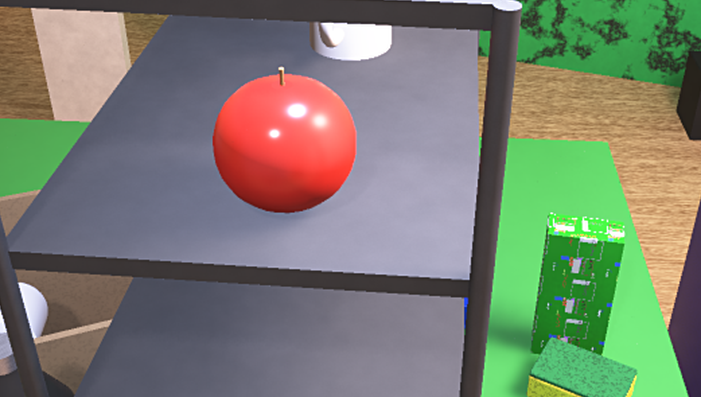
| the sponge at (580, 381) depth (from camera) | 1.020 meters |
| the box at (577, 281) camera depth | 1.037 meters |
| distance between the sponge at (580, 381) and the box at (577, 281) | 0.115 meters |
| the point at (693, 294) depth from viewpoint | 1.633 meters |
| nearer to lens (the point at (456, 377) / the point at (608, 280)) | The point at (456, 377) |
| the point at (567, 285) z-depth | 1.044 meters |
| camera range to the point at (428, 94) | 0.654 meters |
